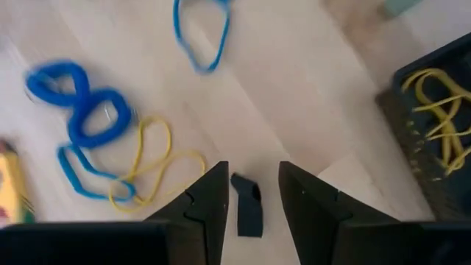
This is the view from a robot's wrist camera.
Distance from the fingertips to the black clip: 4 inches.
